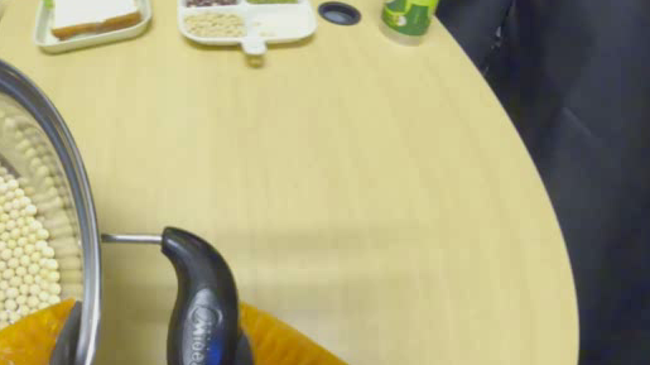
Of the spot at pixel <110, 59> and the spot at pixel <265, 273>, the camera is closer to the spot at pixel <265, 273>.
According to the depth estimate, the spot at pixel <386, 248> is 31.3cm from the camera.
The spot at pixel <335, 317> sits 27.6cm from the camera.
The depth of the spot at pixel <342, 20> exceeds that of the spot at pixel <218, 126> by 12.0cm.
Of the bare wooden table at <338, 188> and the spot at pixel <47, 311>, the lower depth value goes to the spot at pixel <47, 311>.
